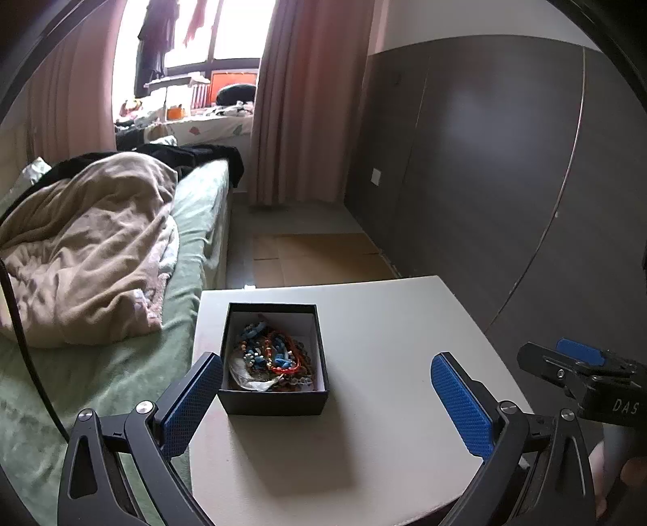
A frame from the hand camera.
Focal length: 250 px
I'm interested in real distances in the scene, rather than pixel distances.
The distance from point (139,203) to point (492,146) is 100.7 centimetres.
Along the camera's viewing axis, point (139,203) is 43.2 centimetres out.
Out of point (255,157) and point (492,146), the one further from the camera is point (255,157).
